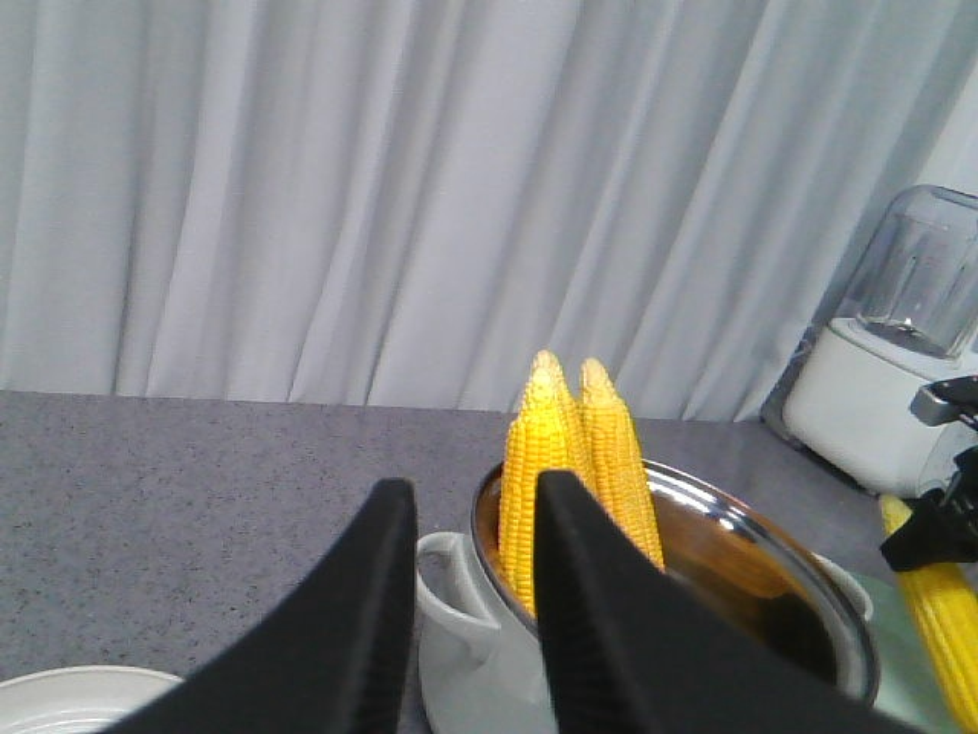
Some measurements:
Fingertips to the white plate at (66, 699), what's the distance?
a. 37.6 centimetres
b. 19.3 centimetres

a.

